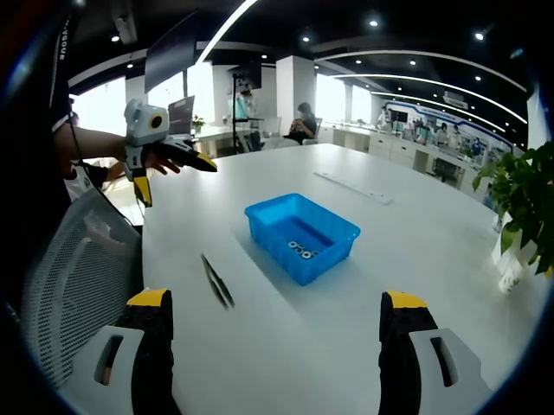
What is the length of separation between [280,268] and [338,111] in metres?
4.98

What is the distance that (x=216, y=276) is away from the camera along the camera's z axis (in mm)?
250

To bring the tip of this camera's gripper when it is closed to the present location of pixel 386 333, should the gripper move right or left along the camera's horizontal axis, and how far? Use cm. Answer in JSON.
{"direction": "right", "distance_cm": 5.1}

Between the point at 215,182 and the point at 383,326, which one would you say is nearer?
the point at 383,326

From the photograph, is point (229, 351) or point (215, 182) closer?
point (229, 351)

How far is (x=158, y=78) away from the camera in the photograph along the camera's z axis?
0.68m

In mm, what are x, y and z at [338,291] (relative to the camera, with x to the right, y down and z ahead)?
(83, 111, 225)

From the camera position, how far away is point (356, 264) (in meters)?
0.27

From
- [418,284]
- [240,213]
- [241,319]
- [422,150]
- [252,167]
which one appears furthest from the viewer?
[422,150]

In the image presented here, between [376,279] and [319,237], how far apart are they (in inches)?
5.16

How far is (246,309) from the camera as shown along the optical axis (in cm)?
20.4

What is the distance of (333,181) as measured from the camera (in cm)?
58.5

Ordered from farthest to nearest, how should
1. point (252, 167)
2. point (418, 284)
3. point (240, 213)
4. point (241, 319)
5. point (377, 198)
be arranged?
point (252, 167) → point (377, 198) → point (240, 213) → point (418, 284) → point (241, 319)

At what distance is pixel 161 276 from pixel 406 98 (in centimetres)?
673.8

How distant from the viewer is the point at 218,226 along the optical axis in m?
0.36

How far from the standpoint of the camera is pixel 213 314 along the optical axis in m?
0.19

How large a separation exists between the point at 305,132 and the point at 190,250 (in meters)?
2.47

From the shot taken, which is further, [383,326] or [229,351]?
[229,351]

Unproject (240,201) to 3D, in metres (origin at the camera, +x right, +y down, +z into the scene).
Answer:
(-0.099, -0.027, 0.460)

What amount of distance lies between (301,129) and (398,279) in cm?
251.7

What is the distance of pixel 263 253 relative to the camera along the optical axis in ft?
0.97

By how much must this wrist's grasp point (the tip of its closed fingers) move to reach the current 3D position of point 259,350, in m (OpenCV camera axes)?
(-0.025, 0.089, 0.030)

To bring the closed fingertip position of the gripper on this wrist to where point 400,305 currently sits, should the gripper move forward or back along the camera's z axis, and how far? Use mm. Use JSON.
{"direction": "back", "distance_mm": 50}

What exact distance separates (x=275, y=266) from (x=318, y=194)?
0.934 feet

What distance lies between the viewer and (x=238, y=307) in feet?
0.68

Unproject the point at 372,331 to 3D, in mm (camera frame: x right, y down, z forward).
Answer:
(114, 146, 165)

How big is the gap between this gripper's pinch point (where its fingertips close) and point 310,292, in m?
0.12
